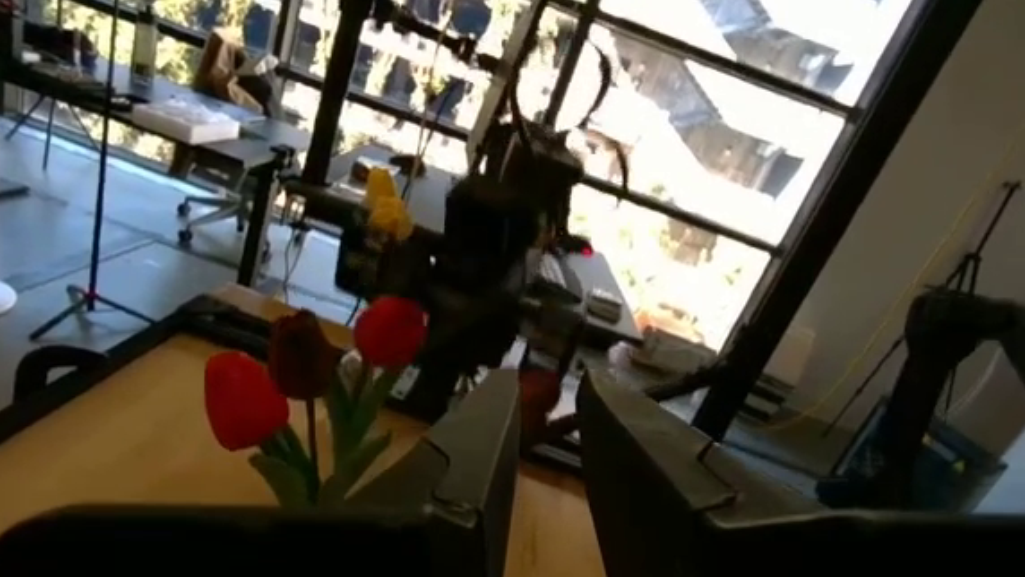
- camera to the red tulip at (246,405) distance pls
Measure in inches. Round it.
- About 10 in.
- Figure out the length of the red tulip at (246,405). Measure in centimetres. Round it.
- Looks like 4 cm.
